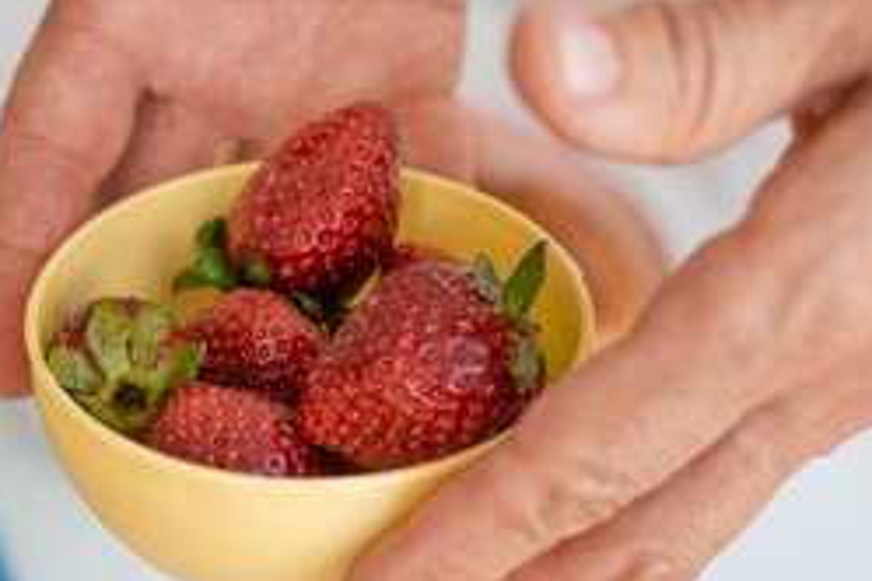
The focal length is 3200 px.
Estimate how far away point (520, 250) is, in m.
0.68
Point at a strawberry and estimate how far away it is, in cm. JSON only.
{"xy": [428, 365], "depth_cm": 63.4}
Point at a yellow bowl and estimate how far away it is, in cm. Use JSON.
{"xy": [218, 502], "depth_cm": 63.2}
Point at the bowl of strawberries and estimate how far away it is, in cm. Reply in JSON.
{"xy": [292, 355], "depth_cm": 66.5}
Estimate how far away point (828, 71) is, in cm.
59.7
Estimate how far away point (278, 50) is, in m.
0.77
